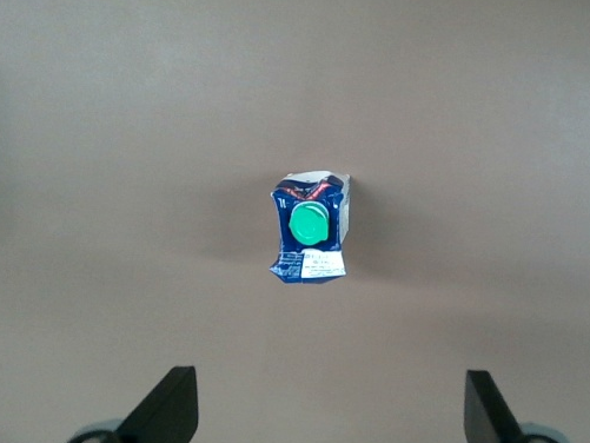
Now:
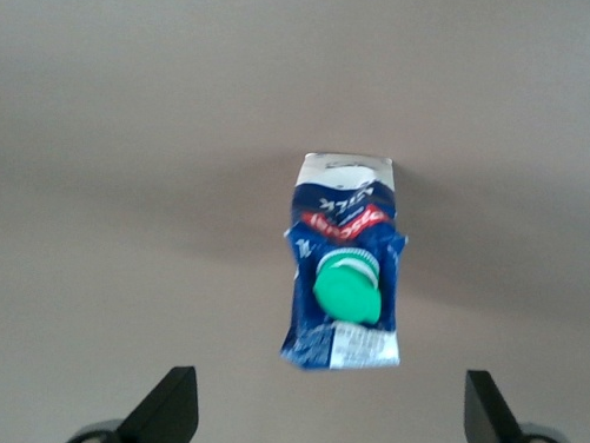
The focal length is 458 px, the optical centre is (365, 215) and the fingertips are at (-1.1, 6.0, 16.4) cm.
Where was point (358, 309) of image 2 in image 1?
[316, 232]
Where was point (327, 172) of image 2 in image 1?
[299, 174]
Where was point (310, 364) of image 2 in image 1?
[289, 277]
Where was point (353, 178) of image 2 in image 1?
[317, 176]
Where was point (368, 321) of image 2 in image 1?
[322, 240]
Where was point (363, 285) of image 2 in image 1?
[318, 217]
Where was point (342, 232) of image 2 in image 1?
[306, 198]
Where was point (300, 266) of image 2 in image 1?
[280, 213]
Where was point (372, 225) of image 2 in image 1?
[324, 189]
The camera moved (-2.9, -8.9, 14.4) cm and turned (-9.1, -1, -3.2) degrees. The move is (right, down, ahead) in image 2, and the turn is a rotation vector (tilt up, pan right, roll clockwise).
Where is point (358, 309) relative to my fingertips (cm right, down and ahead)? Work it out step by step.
Match in image 1: (316, 232)
Lens distortion: small
Without the rotation = (316, 232) rotated by (9.1, 1, 3.2) degrees = (325, 156)
Shift in y = 156 - 309 = -153 px
Pixels from centre = 156 - 215 = -59 px
Depth = (focal length × move down - pixels from centre × move ahead) / shift = (458 × (-8.9) - (-59) × 14.4) / (-153) = (-4076.2 - (-849.6)) / (-153) = -3226.6 / (-153) = 21.1 cm
Right of the camera = (x - centre x) × depth / focal length = (358 - 365) × 21.1 / 458 = -0.3 cm
Down from the camera = (y - centre y) × depth / focal length = (309 - 215) × 21.1 / 458 = 4.3 cm
From the fingertips = (right, down, depth) - fingertips = (-0.3, 4.3, 21.1) - (-1.1, 6.0, 16.4) = (0.8, -1.7, 4.7) cm
Would closing now pinch that exact spot? no
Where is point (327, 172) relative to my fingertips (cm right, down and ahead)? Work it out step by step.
Match in image 1: (299, 174)
Lens distortion: small
Without the rotation = (299, 174) rotated by (9.1, 1, 3.2) degrees = (310, 96)
Shift in y = 96 - 172 = -76 px
Pixels from centre = 96 - 215 = -119 px
Depth = (focal length × move down - pixels from centre × move ahead) / shift = (458 × (-8.9) - (-119) × 14.4) / (-76) = (-4076.2 - (-1713.6)) / (-76) = -2362.6 / (-76) = 31.1 cm
Right of the camera = (x - centre x) × depth / focal length = (327 - 365) × 31.1 / 458 = -2.6 cm
Down from the camera = (y - centre y) × depth / focal length = (172 - 215) × 31.1 / 458 = -2.9 cm
From the fingertips = (right, down, depth) - fingertips = (-2.6, -2.9, 31.1) - (-1.1, 6.0, 16.4) = (-1.5, -8.9, 14.7) cm
Would closing now pinch that exact spot? no
